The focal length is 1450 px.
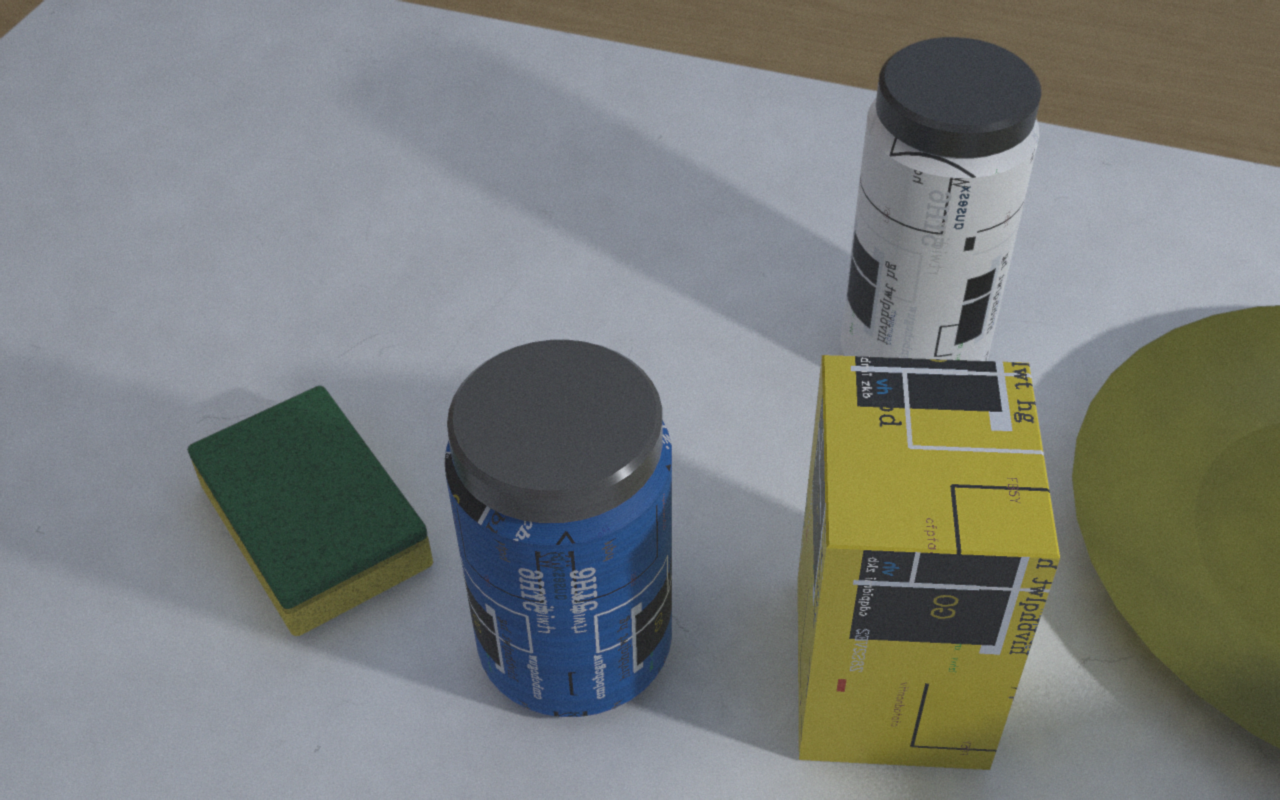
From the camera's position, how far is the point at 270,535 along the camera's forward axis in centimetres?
53.9

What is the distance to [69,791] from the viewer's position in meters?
0.497

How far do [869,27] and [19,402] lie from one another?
4.818ft

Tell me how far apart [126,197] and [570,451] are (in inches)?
15.09

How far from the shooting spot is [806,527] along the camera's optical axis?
506 mm

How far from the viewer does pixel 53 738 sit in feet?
1.675

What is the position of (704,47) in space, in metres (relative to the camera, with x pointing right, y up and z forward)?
(0.083, 0.454, 1.861)

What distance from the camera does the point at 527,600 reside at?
1.497 ft

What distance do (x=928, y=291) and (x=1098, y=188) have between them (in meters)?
0.191

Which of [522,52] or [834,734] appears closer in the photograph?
[834,734]

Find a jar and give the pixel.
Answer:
(939, 200)

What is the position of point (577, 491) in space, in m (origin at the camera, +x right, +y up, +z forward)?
(-0.018, -0.027, 0.422)

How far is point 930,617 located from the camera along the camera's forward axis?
43.1cm

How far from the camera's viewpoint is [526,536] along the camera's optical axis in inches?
17.05

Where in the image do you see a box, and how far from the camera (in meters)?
(920, 559), 0.410 meters

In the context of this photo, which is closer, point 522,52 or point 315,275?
point 315,275

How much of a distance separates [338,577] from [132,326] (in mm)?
197

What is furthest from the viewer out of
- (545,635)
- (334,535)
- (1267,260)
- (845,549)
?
(1267,260)

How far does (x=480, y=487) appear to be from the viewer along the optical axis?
1.409ft
